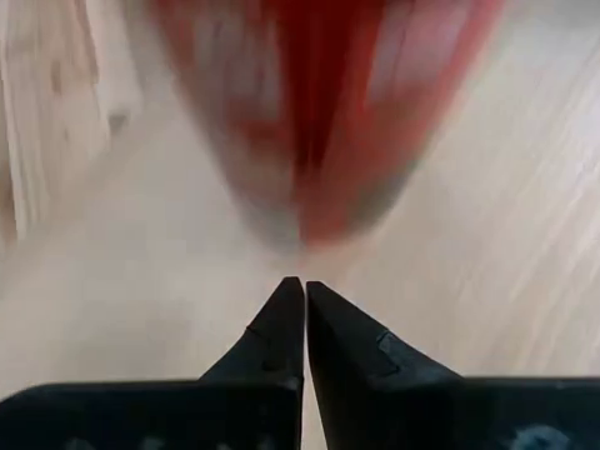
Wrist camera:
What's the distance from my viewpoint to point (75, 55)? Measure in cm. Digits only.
35
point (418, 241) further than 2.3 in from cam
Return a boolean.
true
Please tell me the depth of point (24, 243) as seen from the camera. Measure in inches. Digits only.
12
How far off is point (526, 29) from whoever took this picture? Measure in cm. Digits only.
17
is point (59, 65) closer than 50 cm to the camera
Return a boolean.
true
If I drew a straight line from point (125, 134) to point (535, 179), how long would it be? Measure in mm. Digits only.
295
